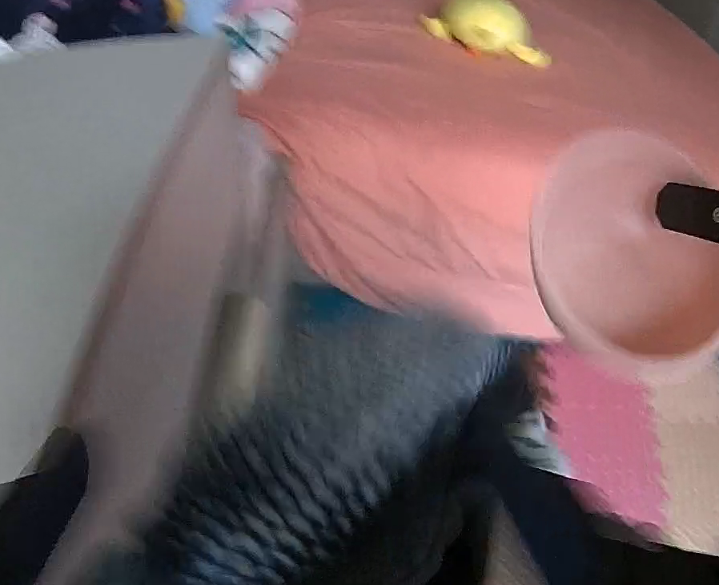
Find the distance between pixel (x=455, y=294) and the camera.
0.908 metres
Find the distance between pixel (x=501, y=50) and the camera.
0.910 metres
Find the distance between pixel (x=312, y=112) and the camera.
0.718 metres
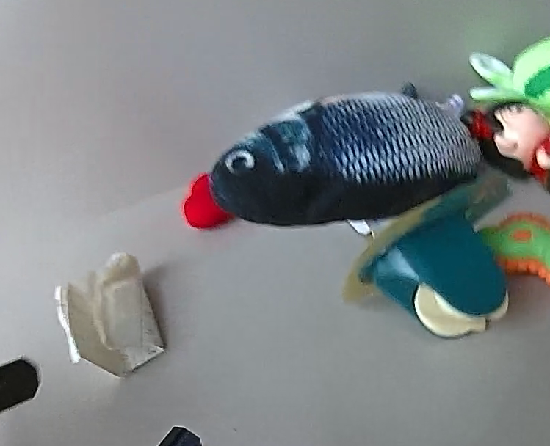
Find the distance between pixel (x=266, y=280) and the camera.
0.251 metres
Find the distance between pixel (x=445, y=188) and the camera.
0.199 metres
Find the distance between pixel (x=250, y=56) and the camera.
0.331 metres
